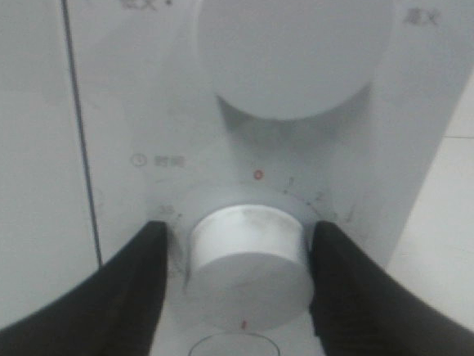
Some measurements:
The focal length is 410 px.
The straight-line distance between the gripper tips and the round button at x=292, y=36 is 0.069 metres.
